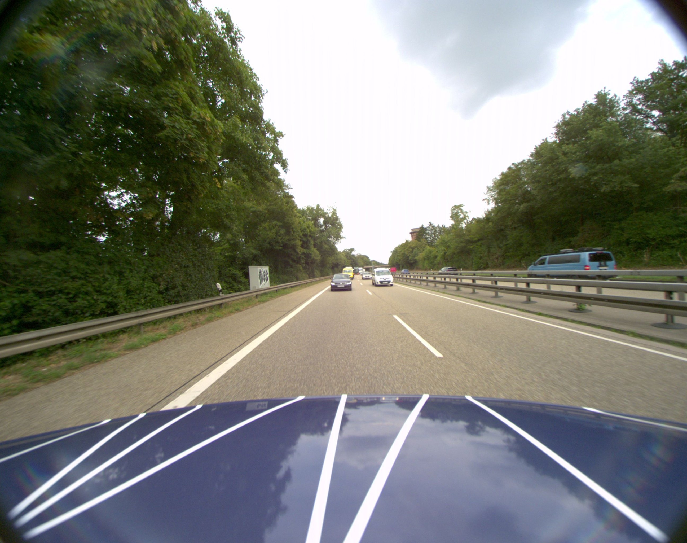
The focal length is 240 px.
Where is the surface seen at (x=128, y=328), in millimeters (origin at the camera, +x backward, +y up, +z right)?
(-5650, -1265, -5076)

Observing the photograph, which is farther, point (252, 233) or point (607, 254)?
point (252, 233)

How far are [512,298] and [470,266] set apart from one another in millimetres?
40402

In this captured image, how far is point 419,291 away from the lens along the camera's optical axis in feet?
60.0

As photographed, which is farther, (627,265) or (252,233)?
(252,233)

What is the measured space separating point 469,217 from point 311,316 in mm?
68310

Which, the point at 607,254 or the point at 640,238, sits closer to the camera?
the point at 607,254

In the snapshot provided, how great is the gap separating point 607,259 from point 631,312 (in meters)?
11.5

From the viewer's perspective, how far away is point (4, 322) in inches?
195

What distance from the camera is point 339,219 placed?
6419cm

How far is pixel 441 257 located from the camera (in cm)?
6322

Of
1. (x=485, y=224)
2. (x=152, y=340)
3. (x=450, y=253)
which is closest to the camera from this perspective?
(x=152, y=340)

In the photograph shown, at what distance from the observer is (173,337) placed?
6462mm

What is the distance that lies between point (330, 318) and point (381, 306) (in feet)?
10.8

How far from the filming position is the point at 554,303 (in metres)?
7.62

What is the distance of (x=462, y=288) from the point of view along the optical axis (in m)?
13.8

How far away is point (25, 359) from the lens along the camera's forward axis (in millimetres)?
3839

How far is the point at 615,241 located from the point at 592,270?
13175 mm

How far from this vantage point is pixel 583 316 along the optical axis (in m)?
6.96

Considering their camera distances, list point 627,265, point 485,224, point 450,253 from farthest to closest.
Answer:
point 450,253 > point 485,224 > point 627,265

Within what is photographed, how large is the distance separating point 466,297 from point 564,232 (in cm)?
2902

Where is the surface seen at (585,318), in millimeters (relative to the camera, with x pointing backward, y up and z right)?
(-6915, -1252, 6904)

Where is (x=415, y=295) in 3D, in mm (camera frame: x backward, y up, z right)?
(-15528, -1355, 4524)
